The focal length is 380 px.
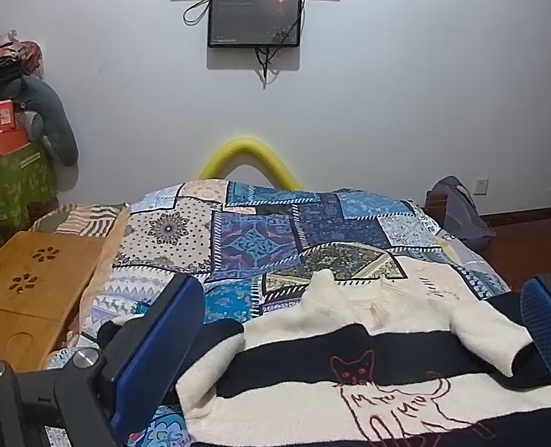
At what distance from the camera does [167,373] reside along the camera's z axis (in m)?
0.098

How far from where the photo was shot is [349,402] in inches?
14.00

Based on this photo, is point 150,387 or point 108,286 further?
point 108,286

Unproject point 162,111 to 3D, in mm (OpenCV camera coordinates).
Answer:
(-540, -489, 1650)

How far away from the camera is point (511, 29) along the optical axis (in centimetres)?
152.8

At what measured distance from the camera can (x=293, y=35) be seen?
146.5cm

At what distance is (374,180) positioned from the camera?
1.847 metres

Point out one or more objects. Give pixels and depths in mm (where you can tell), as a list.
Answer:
- low bamboo folding table (14, 297)
- yellow foam arch (253, 149): 1712 mm
- smaller dark screen (254, 12): 1418 mm
- blue patchwork quilt (294, 228): 930 mm

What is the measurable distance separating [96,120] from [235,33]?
2.572 ft

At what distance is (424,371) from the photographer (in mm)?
423

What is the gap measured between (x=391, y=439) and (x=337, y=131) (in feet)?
5.169

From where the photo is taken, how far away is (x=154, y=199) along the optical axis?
98.3 cm

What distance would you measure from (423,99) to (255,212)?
118.8 centimetres

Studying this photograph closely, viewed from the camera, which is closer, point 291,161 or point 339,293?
point 339,293

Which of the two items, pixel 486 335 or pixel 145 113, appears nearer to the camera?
pixel 486 335

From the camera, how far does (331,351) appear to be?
462 mm

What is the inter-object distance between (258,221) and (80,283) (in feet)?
1.516

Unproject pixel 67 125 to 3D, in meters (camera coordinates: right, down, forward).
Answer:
(-1.008, -0.405, 1.566)
